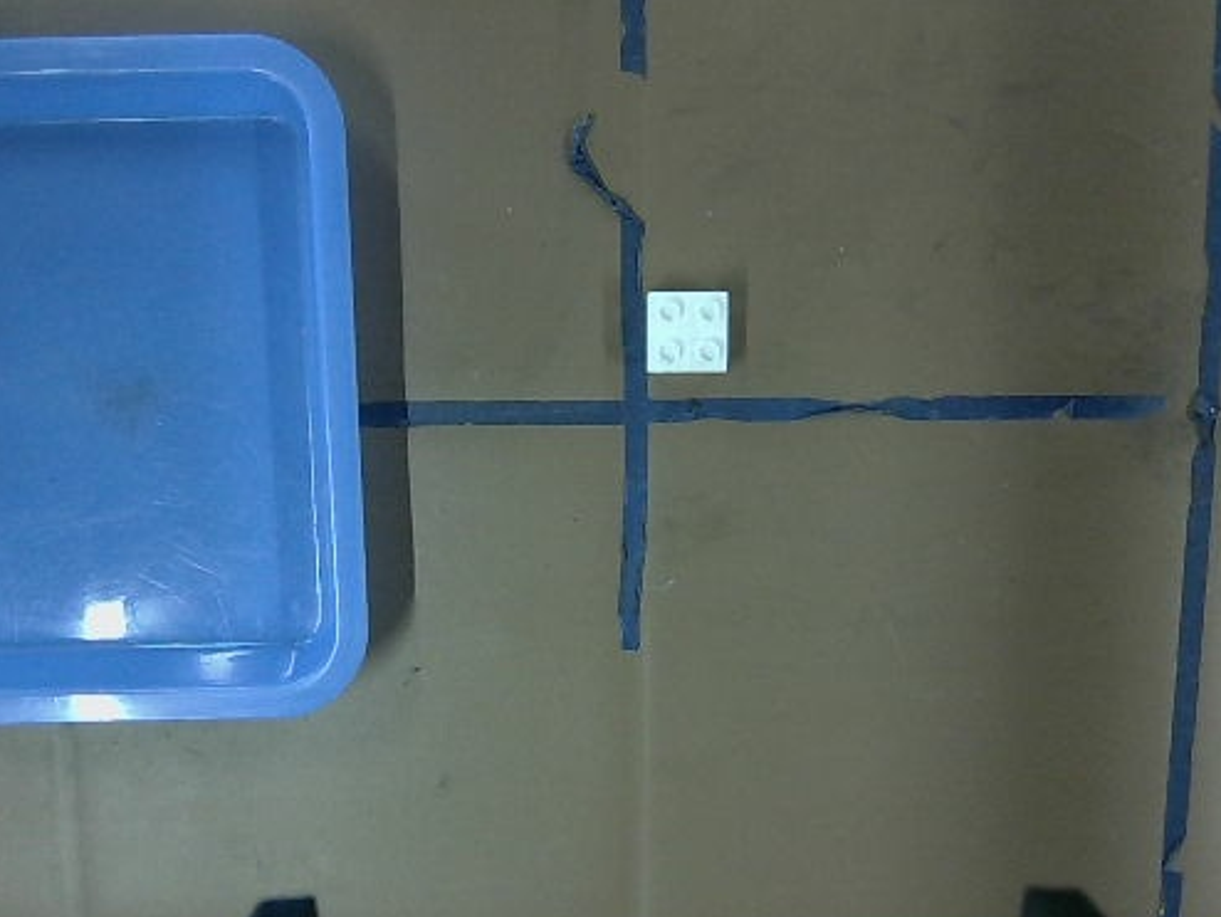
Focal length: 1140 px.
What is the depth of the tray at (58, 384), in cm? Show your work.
Actual size: about 26.5 cm
Opposite edges: (59, 37), (77, 722)
Size in the image = sqrt((77 - 59)^2 + (722 - 37)^2) = 685 px
Depth = focal length * actual size / size in the image = 1140 * 26.5 / 685 = 44.1 cm
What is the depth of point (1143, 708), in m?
0.496
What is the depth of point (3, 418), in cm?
47.5
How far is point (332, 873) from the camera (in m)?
0.504
